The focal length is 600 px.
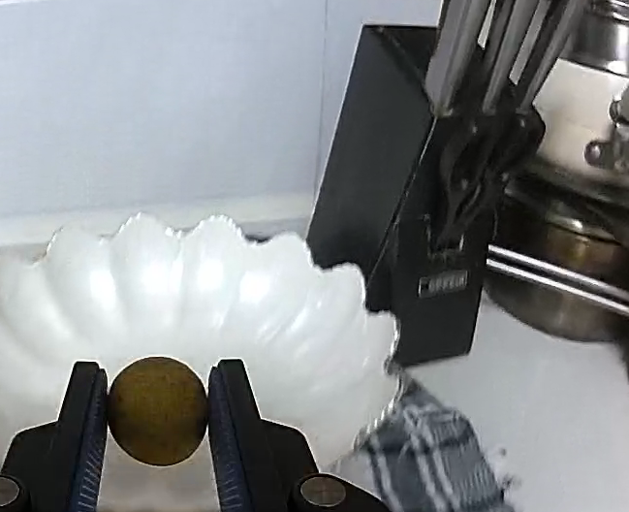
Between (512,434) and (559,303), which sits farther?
(559,303)

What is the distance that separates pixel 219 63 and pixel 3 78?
0.586ft

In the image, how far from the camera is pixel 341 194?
0.464m

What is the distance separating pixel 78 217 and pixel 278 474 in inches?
17.87

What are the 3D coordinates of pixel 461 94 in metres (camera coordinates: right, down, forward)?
(0.090, -0.091, 0.336)

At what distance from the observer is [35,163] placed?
453mm

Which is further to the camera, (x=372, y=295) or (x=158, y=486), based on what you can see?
(x=372, y=295)

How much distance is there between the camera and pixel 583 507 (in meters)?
0.338

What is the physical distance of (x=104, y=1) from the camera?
1.352 ft

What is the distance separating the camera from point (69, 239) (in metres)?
0.428

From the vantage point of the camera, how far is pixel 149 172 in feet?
1.634

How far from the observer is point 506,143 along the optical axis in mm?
346

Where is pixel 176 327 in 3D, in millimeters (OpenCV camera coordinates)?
(-103, 55, 444)

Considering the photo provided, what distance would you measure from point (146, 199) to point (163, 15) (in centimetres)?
16.3

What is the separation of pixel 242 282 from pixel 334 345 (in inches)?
3.86

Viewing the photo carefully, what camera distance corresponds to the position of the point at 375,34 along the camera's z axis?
38.4 centimetres

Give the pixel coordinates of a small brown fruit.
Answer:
(158, 411)

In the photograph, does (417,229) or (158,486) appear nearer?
(158,486)
